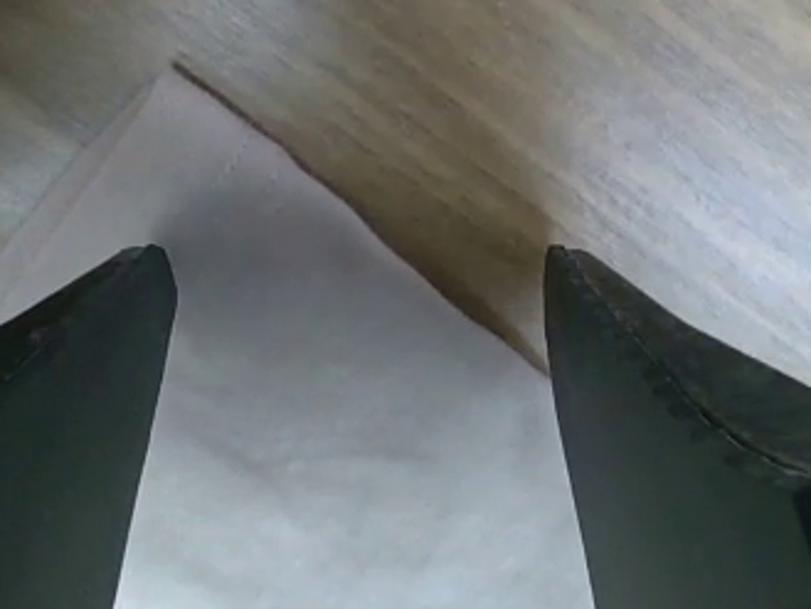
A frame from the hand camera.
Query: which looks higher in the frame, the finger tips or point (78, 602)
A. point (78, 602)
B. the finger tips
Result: B
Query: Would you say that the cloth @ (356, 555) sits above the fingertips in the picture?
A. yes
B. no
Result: B
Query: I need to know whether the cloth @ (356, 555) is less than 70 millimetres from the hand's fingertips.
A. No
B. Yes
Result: B
